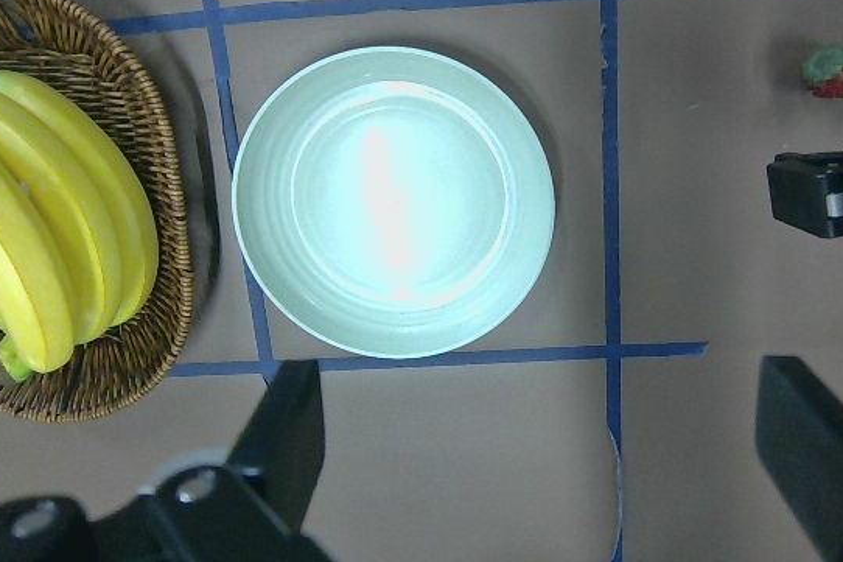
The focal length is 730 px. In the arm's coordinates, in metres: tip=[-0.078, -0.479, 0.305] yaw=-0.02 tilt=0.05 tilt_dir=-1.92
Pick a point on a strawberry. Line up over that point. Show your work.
Strawberry: at (832, 69)
Spot straight below the gripper: (523, 144)
Error right in the picture ≈ 0.177 m
Error up in the picture ≈ 0.043 m
Picture right, in the arm's axes = (cos(yaw), sin(yaw)) = (cos(-0.02), sin(-0.02)) = (1.000, -0.020)
Picture up, in the arm's axes = (-sin(yaw), cos(yaw)) = (0.020, 1.000)
Move = error right · picture right + error up · picture up = 0.177 · (1.000, -0.020) + 0.043 · (0.020, 1.000) = (0.178, 0.039) m
New position = tip + move = (-0.078, -0.479) + (0.178, 0.039) = (0.100, -0.440) m
Length of the move = √(0.178² + 0.039²) = 0.182 m
Lined up before moving (within 0.02 m)? 0.182 ≥ 0.02, so no
